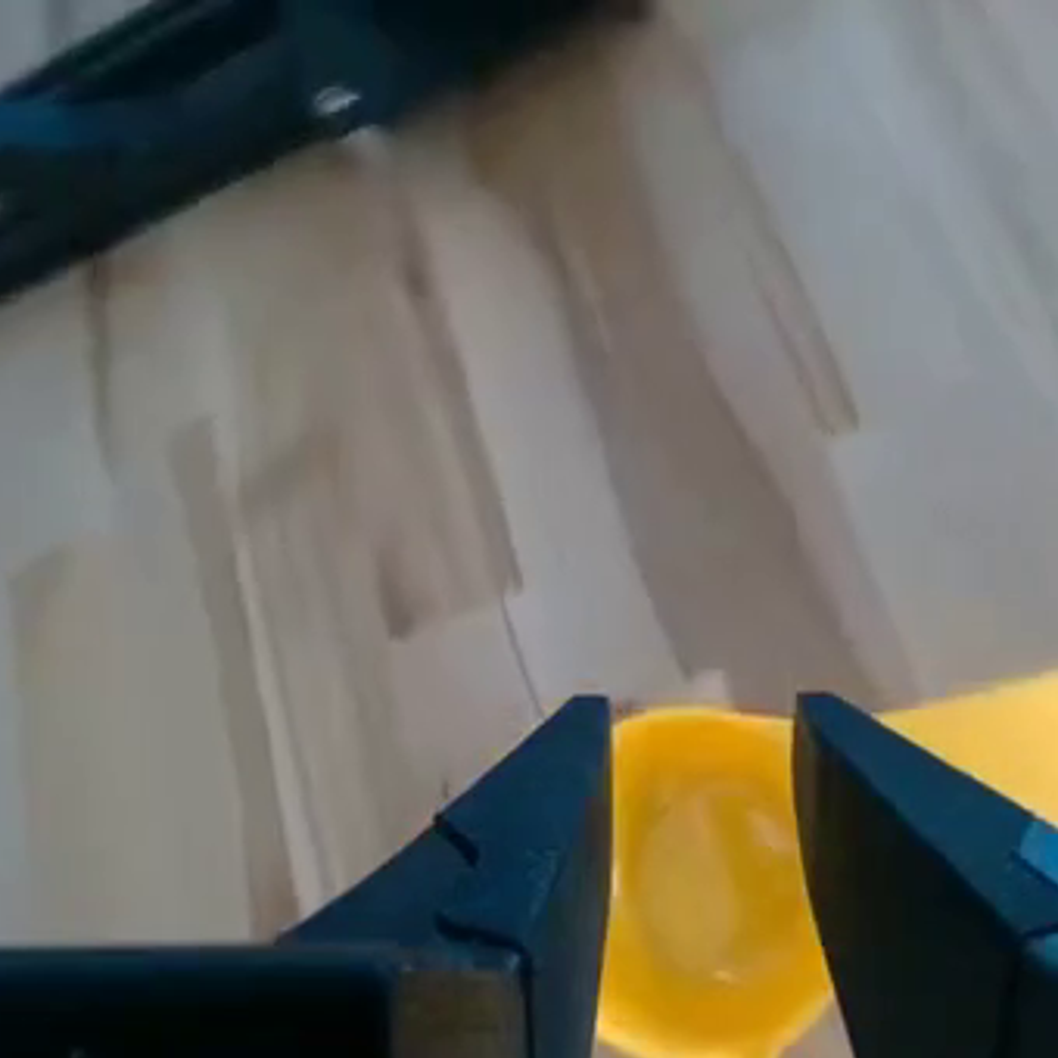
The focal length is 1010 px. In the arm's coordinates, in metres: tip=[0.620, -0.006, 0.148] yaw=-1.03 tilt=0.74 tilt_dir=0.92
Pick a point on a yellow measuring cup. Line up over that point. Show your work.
Yellow measuring cup: at (717, 991)
Where the gripper would land: (861, 821)
Error right in the picture ≈ -0.032 m
Error up in the picture ≈ -0.037 m
Picture right, in the arm's axes = (cos(yaw), sin(yaw)) = (cos(-1.03), sin(-1.03)) = (0.515, -0.857)
Picture up, in the arm's axes = (-sin(yaw), cos(yaw)) = (0.857, 0.515)
Move = error right × picture right + error up × picture up = -0.032 × (0.515, -0.857) + (-0.037) × (0.857, 0.515) = (-0.048, 0.008) m
Goal = tip + move = (0.620, -0.006) + (-0.048, 0.008) = (0.572, 0.002) m
Distance to move = √((-0.048)² + 0.008²) = 0.049 m
Lined up before moving (within 0.02 m)? 0.049 ≥ 0.02, so no
